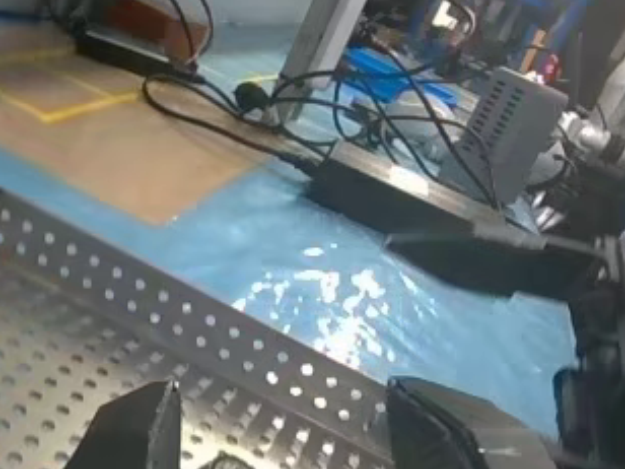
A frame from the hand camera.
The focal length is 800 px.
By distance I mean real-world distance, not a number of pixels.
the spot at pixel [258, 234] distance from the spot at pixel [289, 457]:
270 mm
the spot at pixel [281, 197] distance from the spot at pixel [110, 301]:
340 mm
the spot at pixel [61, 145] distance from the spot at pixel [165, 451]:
593 mm
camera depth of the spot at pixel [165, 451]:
84 mm
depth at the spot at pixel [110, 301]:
426 mm
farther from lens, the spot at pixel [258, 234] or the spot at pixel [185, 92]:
the spot at pixel [185, 92]
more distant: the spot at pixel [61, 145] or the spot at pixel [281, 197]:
the spot at pixel [281, 197]
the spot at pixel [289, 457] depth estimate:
382 mm
